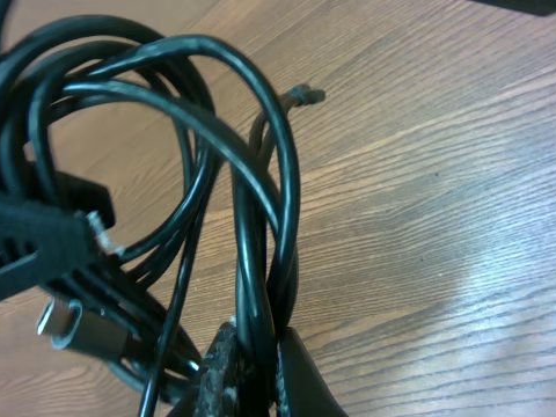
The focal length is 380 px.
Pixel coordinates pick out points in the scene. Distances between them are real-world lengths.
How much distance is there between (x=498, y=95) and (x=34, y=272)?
14.19 inches

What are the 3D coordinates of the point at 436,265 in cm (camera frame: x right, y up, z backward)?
(13.3, -4.8, -31.8)

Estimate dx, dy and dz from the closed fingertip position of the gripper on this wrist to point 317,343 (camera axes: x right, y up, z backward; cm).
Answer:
(4.0, -9.5, -26.7)

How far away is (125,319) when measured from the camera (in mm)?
129

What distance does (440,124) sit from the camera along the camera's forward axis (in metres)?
0.35

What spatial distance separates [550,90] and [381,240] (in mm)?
182

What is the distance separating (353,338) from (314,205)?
0.458 ft

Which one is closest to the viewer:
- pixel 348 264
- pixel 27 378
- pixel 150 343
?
pixel 150 343

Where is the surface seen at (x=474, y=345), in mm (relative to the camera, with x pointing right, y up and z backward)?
(150, -105, -288)

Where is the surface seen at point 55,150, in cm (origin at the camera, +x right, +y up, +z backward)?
(-51.8, 13.6, -85.8)

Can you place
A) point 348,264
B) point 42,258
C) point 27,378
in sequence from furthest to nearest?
point 27,378
point 348,264
point 42,258

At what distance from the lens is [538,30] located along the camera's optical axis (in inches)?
12.64

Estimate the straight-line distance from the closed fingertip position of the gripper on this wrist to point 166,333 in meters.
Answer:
0.05

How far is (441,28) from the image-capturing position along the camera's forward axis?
0.37 metres

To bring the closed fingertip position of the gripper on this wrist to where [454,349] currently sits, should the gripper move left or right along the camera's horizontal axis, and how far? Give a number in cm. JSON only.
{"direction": "right", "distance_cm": 14.0}

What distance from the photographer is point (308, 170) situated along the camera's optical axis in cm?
42.2

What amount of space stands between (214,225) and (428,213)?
26.3 centimetres

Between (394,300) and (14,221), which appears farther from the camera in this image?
(394,300)

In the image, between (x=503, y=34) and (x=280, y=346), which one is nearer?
(x=280, y=346)

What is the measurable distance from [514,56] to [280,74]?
0.26m

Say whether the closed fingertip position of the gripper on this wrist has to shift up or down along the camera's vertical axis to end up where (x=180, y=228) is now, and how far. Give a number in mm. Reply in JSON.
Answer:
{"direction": "up", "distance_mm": 27}

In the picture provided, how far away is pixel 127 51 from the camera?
0.10 metres

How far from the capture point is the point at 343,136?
40.7cm

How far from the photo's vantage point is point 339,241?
1.234 feet

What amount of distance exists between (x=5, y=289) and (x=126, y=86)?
0.07 meters

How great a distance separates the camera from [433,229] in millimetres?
327

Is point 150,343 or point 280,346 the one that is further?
point 150,343
